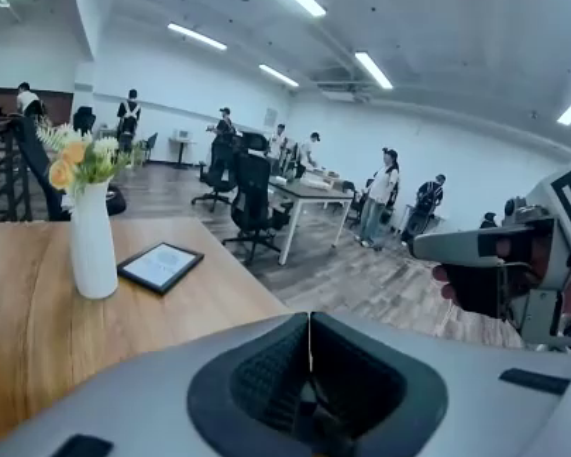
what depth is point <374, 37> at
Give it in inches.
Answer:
approx. 110.8 inches
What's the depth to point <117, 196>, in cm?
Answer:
approx. 148.3 centimeters
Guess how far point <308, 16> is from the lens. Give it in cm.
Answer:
approx. 262.0 centimeters
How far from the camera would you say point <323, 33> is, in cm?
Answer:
approx. 303.8 centimeters
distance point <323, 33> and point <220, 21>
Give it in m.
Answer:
approx. 2.150 meters
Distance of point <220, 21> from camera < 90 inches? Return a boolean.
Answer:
false
